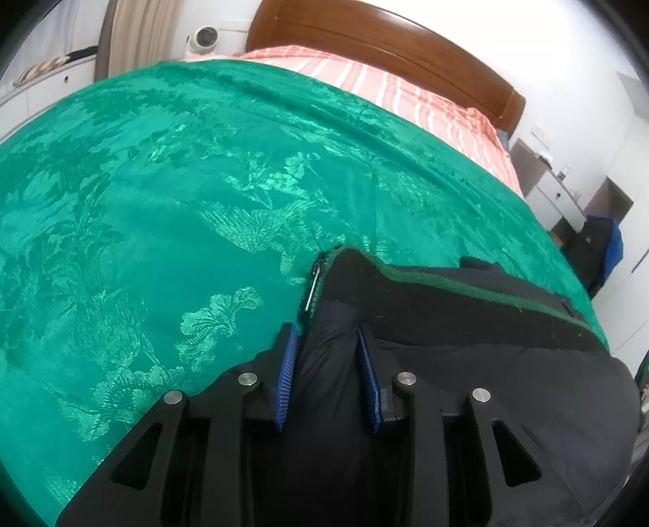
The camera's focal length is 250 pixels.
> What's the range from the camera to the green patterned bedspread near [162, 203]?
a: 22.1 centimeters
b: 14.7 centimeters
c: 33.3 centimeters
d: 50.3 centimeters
b
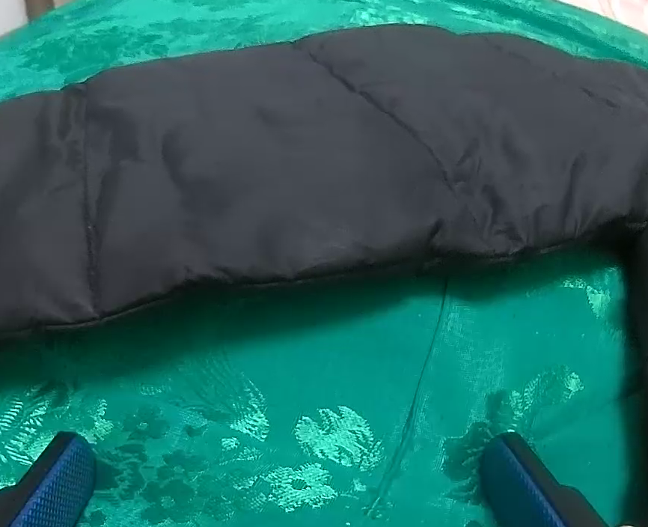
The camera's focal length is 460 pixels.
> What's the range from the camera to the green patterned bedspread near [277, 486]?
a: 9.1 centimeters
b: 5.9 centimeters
a
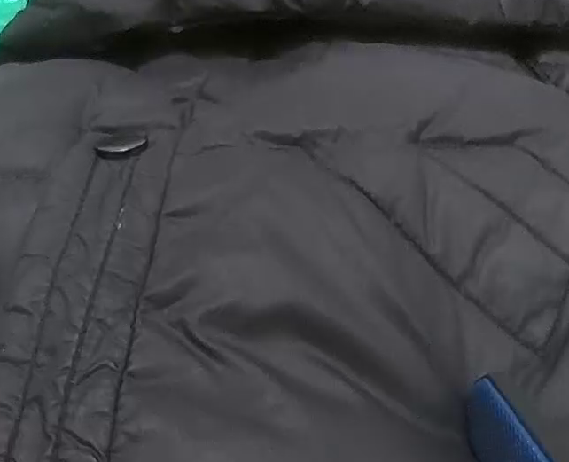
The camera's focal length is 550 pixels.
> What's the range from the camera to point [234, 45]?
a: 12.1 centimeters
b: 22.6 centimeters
b
